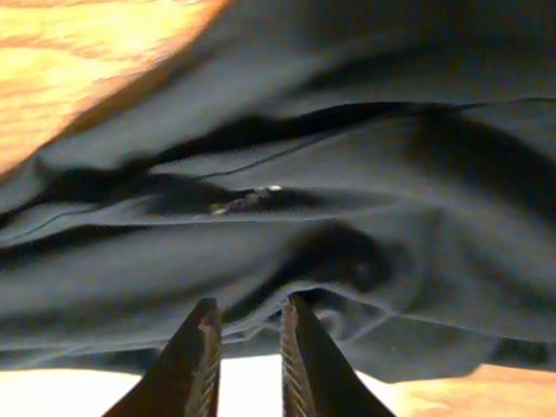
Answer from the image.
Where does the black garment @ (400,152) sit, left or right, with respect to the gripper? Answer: Right
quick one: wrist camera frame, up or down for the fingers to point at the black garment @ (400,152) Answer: Up
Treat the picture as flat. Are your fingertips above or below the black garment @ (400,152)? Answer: Below
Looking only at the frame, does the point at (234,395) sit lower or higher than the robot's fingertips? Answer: Lower
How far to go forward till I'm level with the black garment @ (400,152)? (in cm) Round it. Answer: 7 centimeters
